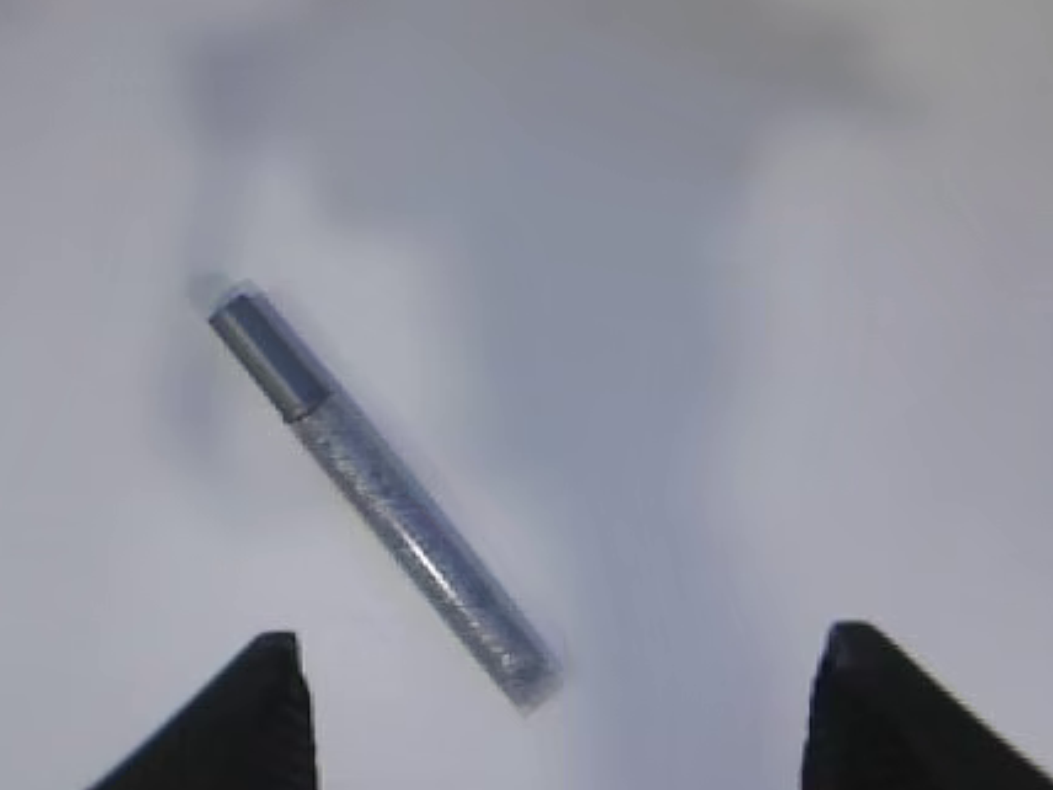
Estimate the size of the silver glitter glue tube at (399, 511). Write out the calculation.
Actual size ≈ 13.3 cm
Edges: (225, 295), (548, 695)
Apparent size = √((548 − 225)² + (695 − 295)²) = 514 px
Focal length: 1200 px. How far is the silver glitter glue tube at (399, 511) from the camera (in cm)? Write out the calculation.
Depth = focal length × actual size ÷ apparent size = 1200 × 13.3 ÷ 514 = 31.1 cm
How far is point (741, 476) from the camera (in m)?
0.33
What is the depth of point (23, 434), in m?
0.30
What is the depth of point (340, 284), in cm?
30.6
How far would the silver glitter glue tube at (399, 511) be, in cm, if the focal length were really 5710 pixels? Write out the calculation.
Depth = focal length × actual size ÷ apparent size = 5710 × 13.3 ÷ 514 = 147.7 cm
